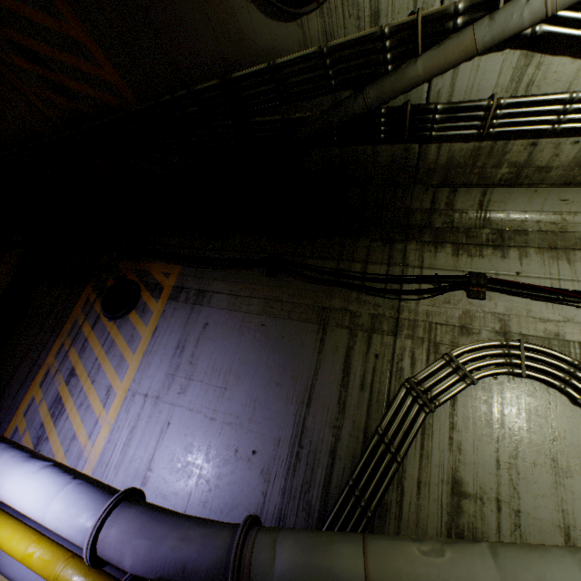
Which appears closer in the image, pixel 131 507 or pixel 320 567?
pixel 320 567

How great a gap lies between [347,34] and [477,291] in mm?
3368

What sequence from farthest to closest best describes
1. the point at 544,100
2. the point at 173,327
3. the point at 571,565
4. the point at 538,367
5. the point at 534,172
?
the point at 173,327 > the point at 534,172 > the point at 538,367 > the point at 544,100 > the point at 571,565

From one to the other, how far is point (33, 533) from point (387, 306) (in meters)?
4.87

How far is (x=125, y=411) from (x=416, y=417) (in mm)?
4218

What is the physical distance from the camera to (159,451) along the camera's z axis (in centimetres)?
412

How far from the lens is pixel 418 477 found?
10.7 feet

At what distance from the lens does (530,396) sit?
3.31 metres

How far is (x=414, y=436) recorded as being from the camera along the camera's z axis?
337 cm

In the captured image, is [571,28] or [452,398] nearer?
[571,28]

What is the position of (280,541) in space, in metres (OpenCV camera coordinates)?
(-0.09, 2.08, 2.41)

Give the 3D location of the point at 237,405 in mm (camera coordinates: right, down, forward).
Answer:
(-753, 1629, 4121)

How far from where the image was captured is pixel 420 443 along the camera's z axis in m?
3.38

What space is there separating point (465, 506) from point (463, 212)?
3.79 metres

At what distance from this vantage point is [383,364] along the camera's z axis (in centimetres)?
386

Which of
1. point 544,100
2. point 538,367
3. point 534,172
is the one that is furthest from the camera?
point 534,172

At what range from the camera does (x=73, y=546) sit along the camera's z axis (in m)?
3.39

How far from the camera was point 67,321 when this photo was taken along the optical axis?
5.67 metres

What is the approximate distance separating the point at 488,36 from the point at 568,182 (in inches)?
96.4

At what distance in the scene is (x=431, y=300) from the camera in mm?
4051

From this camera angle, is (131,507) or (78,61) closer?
(131,507)

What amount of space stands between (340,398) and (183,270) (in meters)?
3.60

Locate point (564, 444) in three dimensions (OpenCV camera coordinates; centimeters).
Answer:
(288, 162, 306)
